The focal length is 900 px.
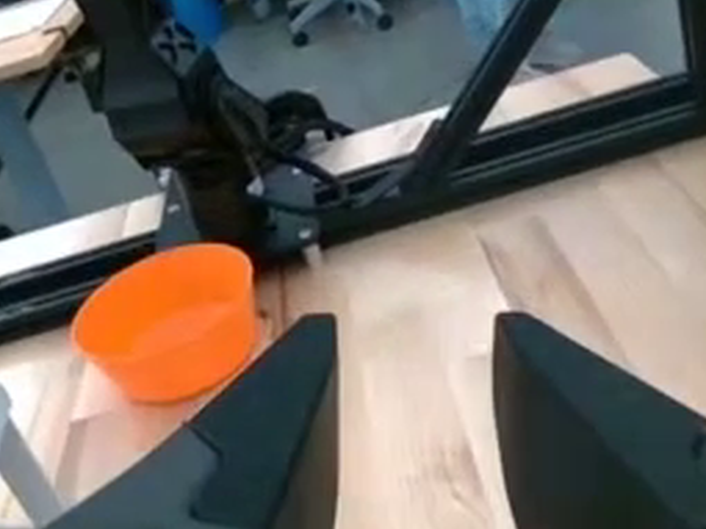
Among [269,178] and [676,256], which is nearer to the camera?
[676,256]

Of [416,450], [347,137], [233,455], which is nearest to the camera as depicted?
[233,455]

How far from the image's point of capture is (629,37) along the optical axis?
111.69 inches

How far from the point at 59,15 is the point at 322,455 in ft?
6.809

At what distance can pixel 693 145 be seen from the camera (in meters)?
0.642

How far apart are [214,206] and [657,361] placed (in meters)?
0.316

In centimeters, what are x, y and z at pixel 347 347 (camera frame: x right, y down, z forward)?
(-0.4, 5.0, 55.3)

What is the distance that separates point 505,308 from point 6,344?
14.63 inches

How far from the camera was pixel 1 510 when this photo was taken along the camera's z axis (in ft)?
1.670

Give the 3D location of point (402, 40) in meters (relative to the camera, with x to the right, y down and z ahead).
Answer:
(0.204, -0.925, 3.650)

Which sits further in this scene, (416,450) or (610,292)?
(610,292)

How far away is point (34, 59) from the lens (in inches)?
68.79

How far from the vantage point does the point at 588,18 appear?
10.087 ft

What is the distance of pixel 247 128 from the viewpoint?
619mm

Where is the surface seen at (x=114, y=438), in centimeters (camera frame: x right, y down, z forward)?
(-14.2, 10.3, 53.8)

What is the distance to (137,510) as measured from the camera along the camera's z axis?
63 mm

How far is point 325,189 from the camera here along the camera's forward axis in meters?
0.678

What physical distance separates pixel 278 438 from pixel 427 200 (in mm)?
587

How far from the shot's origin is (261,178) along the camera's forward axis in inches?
27.22

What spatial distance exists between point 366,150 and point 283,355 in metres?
0.687

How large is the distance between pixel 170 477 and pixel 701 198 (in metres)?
0.571

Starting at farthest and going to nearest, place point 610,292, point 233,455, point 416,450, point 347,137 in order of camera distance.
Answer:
point 347,137
point 610,292
point 416,450
point 233,455

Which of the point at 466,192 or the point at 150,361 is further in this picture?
the point at 466,192
